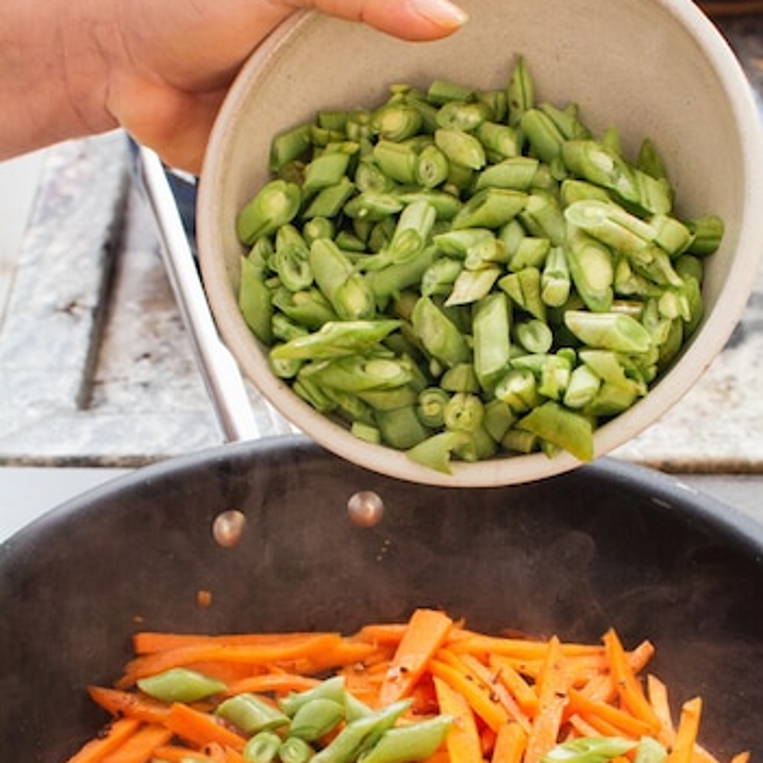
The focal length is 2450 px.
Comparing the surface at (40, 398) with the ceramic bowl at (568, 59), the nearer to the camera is the ceramic bowl at (568, 59).
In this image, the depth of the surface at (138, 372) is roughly 1006 mm.
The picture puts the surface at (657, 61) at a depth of 743 mm.
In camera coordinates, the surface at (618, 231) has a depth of 721 mm.
